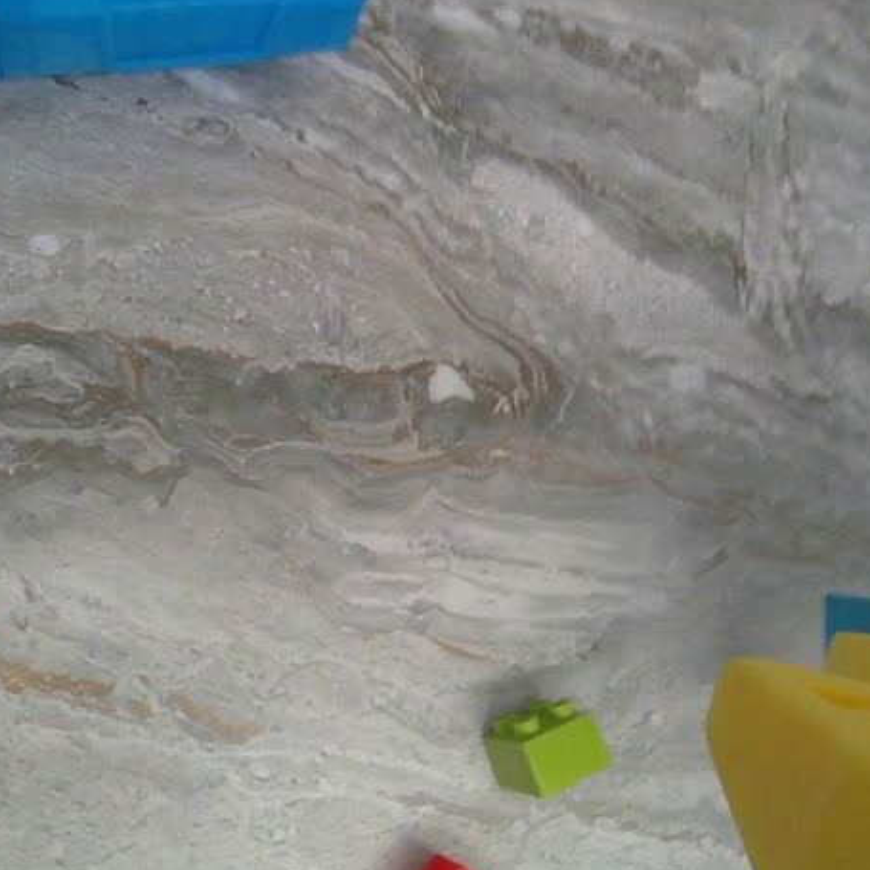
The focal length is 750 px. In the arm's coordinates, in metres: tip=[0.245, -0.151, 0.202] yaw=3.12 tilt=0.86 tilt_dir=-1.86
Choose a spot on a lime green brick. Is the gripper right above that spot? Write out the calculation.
Lime green brick: at (547, 748)
Where the gripper would land: (181, 707)
Gap right in the picture ≈ 0.125 m
Gap up in the picture ≈ -0.013 m
Picture right, in the arm's axes = (cos(yaw), sin(yaw)) = (cos(3.12), sin(3.12)) = (-1.000, 0.022)
Picture up, in the arm's axes = (-sin(yaw), cos(yaw)) = (-0.022, -1.000)
Move = gap right × picture right + gap up × picture up = 0.125 × (-1.000, 0.022) + (-0.013) × (-0.022, -1.000) = (-0.125, 0.016) m
Goal = tip + move = (0.245, -0.151) + (-0.125, 0.016) = (0.120, -0.135) m
Distance to move = √((-0.125)² + 0.016²) = 0.126 m
Lined up (within 0.02 m)? 0.126 ≥ 0.02, so no
